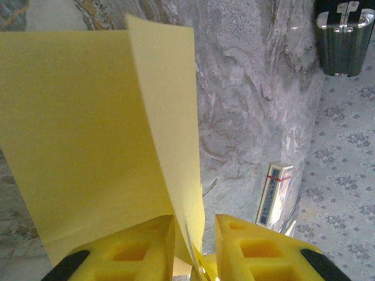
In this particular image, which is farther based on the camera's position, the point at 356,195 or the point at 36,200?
the point at 356,195

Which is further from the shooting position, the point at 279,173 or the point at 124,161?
the point at 279,173

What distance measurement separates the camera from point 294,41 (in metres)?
0.28

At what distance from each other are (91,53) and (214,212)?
166 millimetres

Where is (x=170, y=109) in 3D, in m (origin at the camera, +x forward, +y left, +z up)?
(0.123, 0.010, 0.017)

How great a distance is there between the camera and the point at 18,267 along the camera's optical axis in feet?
0.27

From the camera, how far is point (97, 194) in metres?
0.10

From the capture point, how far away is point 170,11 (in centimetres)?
11.2

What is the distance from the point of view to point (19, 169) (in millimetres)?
75

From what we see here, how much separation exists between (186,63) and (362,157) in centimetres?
61.5

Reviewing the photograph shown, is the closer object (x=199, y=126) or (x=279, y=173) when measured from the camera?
(x=199, y=126)

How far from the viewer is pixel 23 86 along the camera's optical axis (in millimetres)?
69

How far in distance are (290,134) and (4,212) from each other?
37.1 centimetres

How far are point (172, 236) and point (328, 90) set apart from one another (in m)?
0.64

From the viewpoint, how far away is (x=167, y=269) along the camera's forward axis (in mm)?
65

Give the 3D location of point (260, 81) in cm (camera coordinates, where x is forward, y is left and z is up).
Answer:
(22.1, -6.7, 5.8)

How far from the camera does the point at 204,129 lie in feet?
0.53

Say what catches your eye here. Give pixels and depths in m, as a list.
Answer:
- paper (88, 129): 0.088 m
